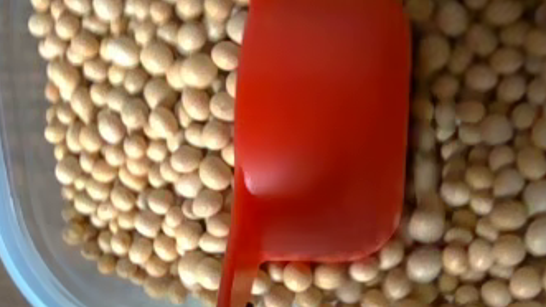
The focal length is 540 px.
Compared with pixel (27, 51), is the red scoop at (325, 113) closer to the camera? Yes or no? yes
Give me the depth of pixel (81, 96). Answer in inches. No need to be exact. 5 inches
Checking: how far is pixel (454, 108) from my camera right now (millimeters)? 110 millimeters
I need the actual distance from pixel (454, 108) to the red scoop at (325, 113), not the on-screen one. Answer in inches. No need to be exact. 1 inch
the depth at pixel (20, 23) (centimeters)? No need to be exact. 12 centimeters
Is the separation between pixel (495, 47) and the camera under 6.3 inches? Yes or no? yes
